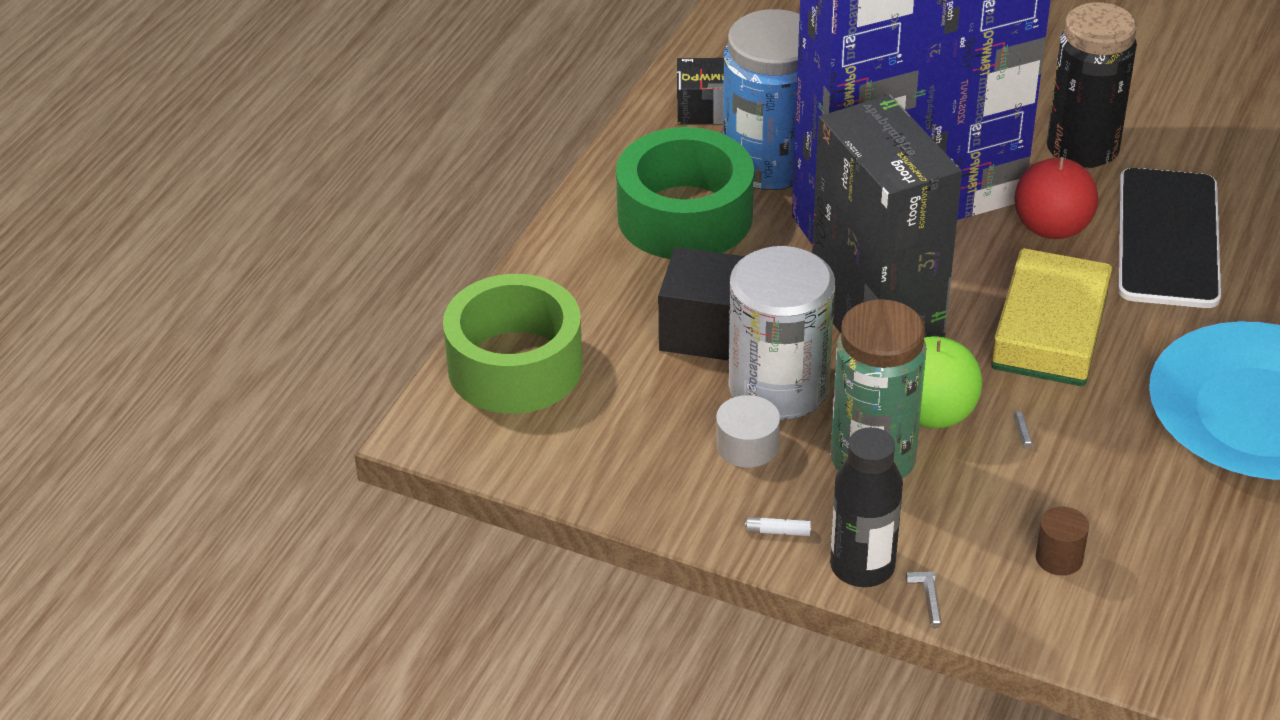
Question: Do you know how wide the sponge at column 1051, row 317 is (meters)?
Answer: 0.07

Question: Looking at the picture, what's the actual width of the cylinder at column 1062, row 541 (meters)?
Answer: 0.03

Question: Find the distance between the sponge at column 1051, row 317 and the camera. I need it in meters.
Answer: 1.67

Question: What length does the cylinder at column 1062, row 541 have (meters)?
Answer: 0.05

